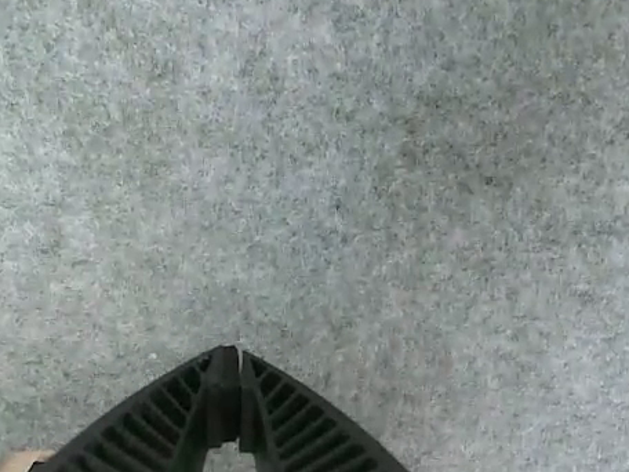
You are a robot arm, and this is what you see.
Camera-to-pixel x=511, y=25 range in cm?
About 22.5 cm

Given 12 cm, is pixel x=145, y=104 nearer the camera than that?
No

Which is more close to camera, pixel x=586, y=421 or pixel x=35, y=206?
Pixel x=35, y=206

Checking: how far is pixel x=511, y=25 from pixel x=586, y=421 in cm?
About 15.8 cm

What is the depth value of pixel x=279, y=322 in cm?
About 23.2 cm

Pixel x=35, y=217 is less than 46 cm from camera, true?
Yes

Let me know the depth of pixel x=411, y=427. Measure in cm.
About 24.6 cm

